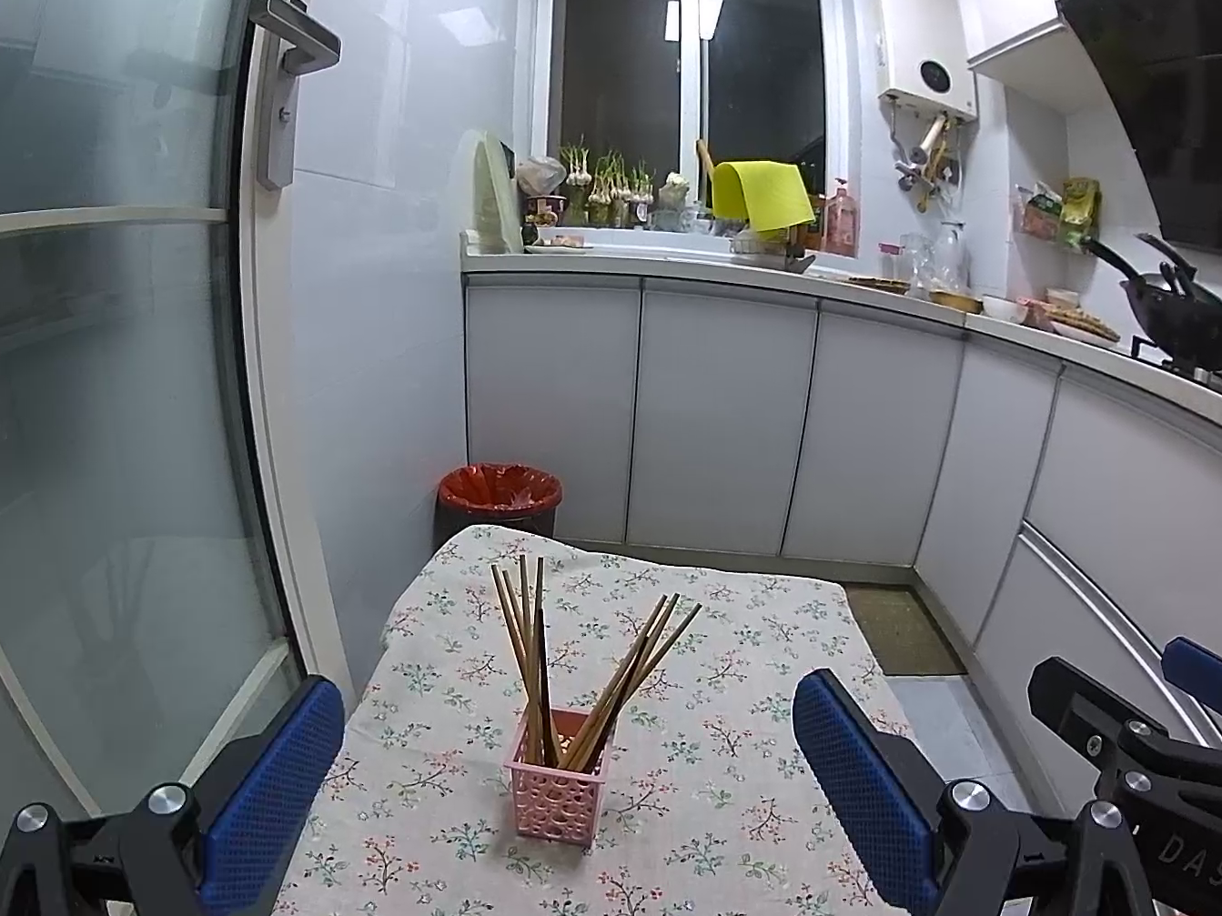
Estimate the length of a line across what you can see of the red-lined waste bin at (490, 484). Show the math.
Actual size ≈ 26.4 cm
Edges: (436, 508), (561, 495)
Apparent size = √((561 - 436)² + (508 - 495)²) = 126 px
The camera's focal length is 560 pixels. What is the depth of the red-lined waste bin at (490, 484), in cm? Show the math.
Distance = focal length · actual size / apparent size = 560 · 26.4 / 126 = 117.3 cm
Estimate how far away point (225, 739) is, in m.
0.351
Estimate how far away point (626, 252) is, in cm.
157.0
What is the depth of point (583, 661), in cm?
65.4
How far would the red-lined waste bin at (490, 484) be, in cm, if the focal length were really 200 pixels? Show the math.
Distance = focal length · actual size / apparent size = 200 · 26.4 / 126 = 41.9 cm
